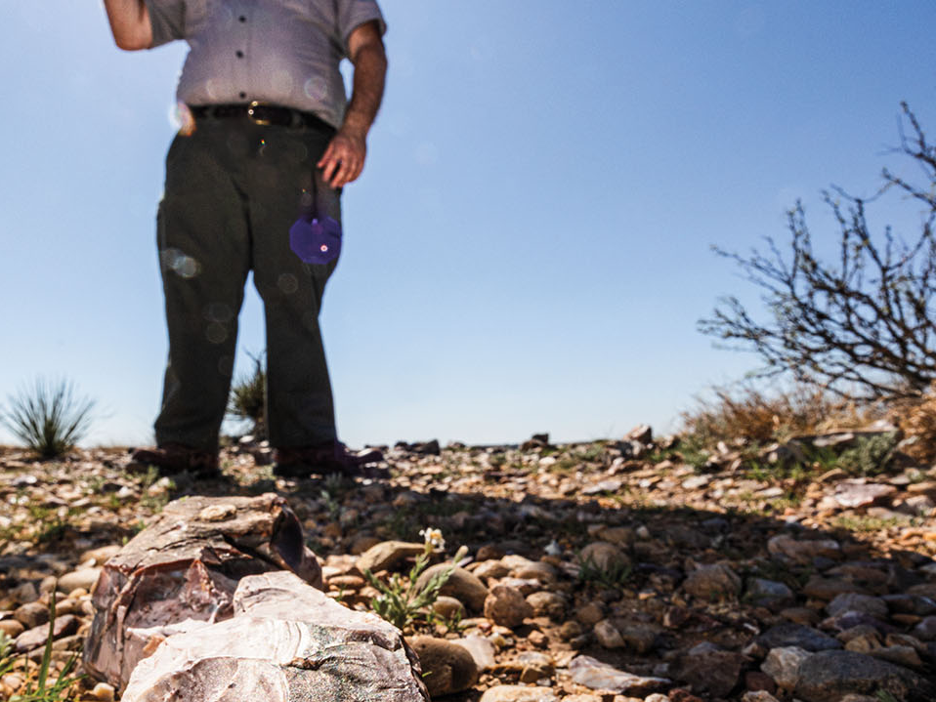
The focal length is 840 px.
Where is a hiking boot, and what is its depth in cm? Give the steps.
Position in the image: (330, 463)
Opposite edges: (276, 461), (387, 468)
Apparent size = √((387 - 276)² + (468 - 461)²) = 111 px
True size ≈ 26.2 cm
Distance = focal length · true size / apparent size = 840 · 26.2 / 111 = 198.3 cm
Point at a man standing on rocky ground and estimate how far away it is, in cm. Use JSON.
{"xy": [253, 142], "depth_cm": 187.1}
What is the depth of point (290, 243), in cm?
190.3
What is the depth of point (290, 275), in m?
1.916
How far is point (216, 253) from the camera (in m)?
1.899
